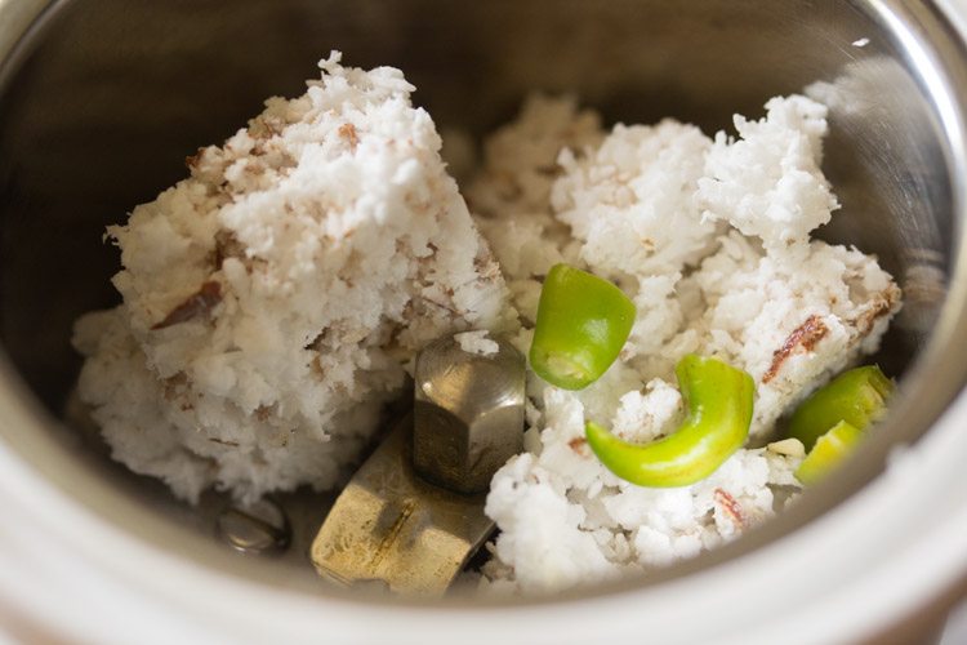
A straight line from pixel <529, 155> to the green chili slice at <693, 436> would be 6.4 centimeters long.
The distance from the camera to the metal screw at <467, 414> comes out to 19.1 centimeters.
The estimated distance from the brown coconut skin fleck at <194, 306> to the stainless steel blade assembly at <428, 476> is 4.0 centimeters.
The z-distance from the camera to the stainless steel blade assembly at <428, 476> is 20.0 centimeters.
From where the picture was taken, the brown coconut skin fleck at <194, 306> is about 18.2 centimeters away.
